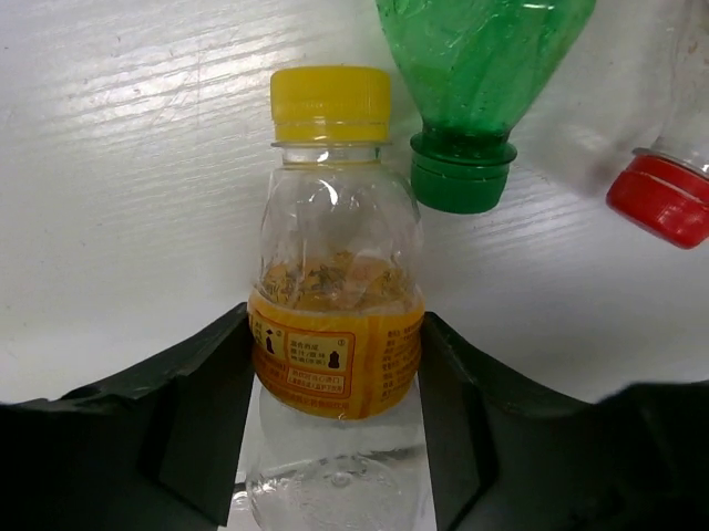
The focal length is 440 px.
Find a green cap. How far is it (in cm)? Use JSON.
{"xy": [449, 185], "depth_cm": 13.0}
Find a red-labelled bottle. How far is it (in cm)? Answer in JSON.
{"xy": [660, 193], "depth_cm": 12.2}
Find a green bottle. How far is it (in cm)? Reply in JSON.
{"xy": [476, 60], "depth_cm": 10.4}
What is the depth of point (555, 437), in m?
0.05
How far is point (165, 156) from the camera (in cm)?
14.6
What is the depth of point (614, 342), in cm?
18.4
